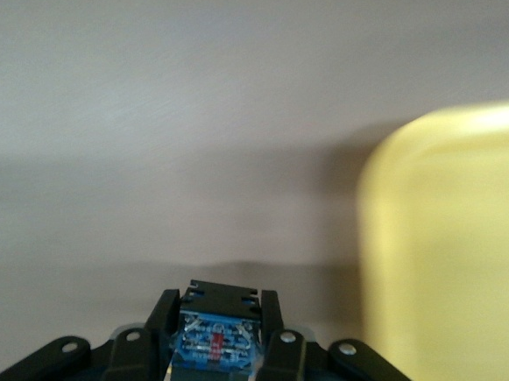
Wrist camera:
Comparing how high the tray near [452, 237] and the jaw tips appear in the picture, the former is higher.
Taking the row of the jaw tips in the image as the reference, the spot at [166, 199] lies above it.
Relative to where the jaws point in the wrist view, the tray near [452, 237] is 1.1 inches up.
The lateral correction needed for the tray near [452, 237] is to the right.
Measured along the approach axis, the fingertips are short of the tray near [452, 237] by 1.0 inches.
